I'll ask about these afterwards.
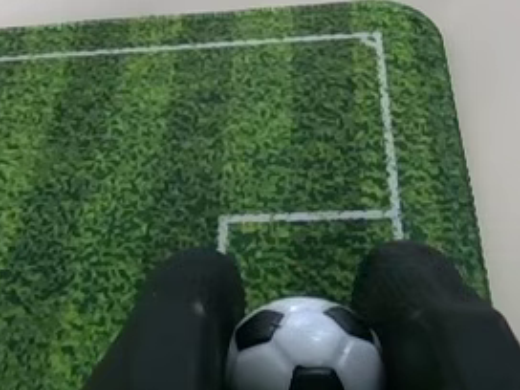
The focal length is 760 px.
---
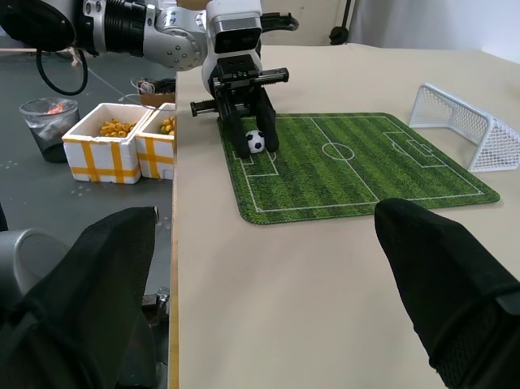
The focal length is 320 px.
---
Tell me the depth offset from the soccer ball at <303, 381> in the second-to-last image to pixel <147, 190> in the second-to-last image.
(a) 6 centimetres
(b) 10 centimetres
(a)
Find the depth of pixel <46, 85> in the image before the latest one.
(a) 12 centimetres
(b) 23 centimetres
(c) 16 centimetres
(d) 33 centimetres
(c)
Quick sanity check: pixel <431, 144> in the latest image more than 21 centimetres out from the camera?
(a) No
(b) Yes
(b)
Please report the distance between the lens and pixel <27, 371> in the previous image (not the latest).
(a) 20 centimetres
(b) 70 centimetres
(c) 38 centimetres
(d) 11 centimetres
(d)
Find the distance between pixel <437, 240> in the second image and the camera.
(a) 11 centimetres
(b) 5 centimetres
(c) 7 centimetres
(c)
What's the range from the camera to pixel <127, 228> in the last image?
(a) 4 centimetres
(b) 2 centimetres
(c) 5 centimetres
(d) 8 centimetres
(d)
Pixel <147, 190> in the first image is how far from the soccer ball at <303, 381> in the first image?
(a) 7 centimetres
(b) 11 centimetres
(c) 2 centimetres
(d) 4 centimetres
(a)
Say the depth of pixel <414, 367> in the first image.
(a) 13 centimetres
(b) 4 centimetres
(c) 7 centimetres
(c)
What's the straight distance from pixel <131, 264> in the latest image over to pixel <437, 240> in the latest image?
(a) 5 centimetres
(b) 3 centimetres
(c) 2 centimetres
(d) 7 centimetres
(d)
